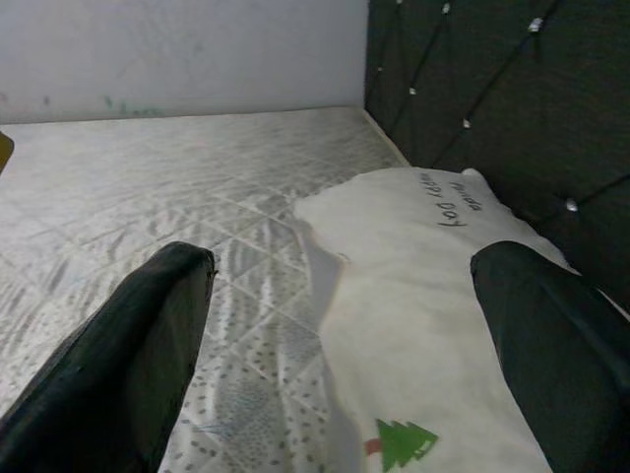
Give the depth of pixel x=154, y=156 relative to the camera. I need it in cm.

103.5 cm

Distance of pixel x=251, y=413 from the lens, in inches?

17.9 in

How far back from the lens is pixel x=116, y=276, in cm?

64.8 cm

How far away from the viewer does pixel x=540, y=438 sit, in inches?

3.1 in

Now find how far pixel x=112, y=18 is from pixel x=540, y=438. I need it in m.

1.401 m

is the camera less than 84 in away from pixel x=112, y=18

yes

